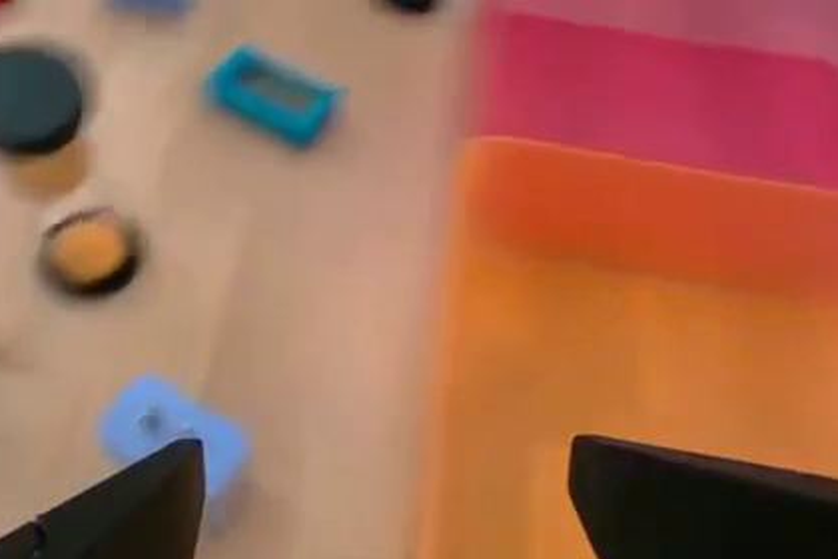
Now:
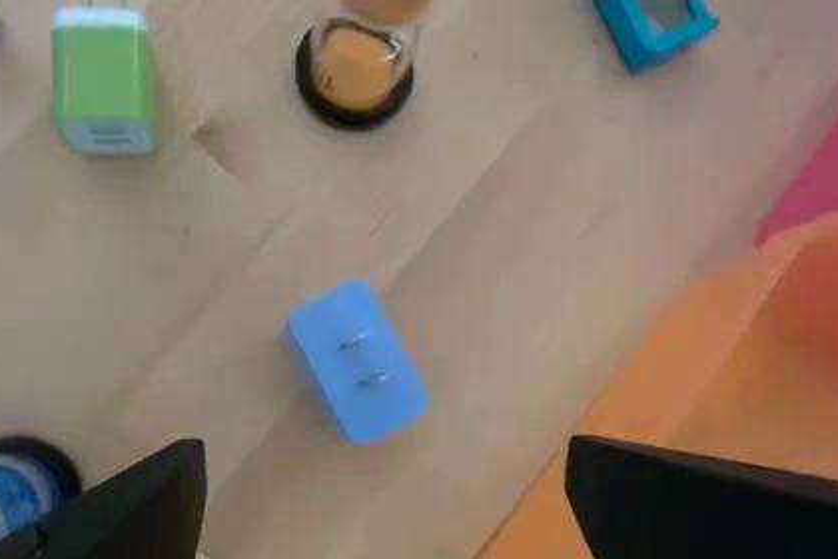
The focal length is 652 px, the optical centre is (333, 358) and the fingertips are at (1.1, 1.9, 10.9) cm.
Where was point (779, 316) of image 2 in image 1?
[497, 240]
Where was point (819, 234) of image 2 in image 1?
[476, 159]
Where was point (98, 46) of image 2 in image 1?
out of view
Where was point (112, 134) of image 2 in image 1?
out of view
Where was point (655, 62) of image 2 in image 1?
[314, 134]
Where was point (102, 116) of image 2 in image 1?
out of view
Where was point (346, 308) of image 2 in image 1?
[142, 398]
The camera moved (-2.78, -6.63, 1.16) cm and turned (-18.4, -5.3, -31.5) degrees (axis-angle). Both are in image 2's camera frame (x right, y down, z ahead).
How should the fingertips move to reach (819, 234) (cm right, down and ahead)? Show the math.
In image 1: (476, 159)
Lens distortion: small
Corrected for the turn = (476, 159) rotated by (18.4, 5.3, 31.5) degrees = (726, 46)
Shift in y = 46 − 234 = -188 px
Pixels from centre = 46 − 358 = -312 px
Depth = (focal length × move down − pixels from centre × move ahead) ÷ shift = (652 × (-6.63) − (-312) × 1.16) ÷ (-188) = (-4322.76 − (-361.92)) ÷ (-188) = -3960.84 ÷ (-188) = 21.1 cm
Right of the camera ≈ 15.9 cm
Down from the camera ≈ -4.1 cm
Offset = (right, down, depth) − fingertips = (15.9, -4.1, 21.1) − (1.1, 1.9, 10.9) = (14.8, -6.0, 10.2) cm
Would closing now pinch that exact spot? no
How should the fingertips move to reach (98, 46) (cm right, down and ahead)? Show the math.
In image 1: out of view, so can't triangulate
Depth ≈ 21.3 cm
Right of the camera = (x − centre x) × depth ÷ focal length = (98 − 333) × 21.3 ÷ 652 = -7.7 cm
Down from the camera = (y − centre y) × depth ÷ focal length = (46 − 358) × 21.3 ÷ 652 = -10.2 cm
Offset = (right, down, depth) − fingertips = (-7.7, -10.2, 21.3) − (1.1, 1.9, 10.9) = (-8.8, -12.1, 10.4) cm
Would closing now pinch that exact spot? no
